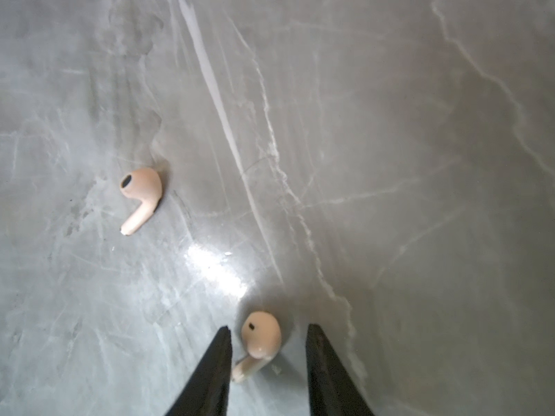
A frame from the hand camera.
Point [77, 390] is at a depth of 119 millimeters.
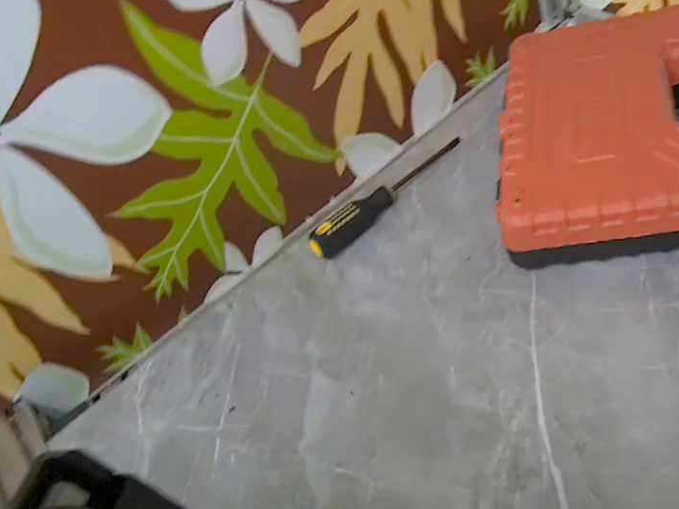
Point [526, 457] is at a depth of 424 millimeters.
